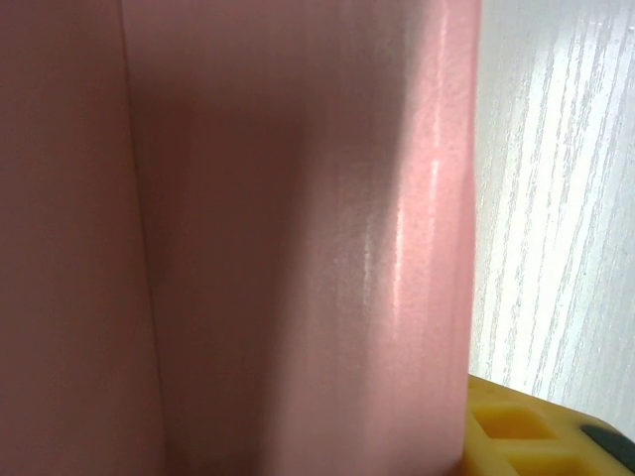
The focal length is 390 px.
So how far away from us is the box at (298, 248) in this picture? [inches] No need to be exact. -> 2 in
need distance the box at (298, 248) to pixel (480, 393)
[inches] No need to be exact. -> 2 in
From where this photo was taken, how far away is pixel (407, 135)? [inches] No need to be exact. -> 2 in
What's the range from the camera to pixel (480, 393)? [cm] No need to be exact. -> 7 cm
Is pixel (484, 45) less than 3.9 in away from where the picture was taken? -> Nope
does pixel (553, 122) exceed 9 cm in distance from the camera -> Yep
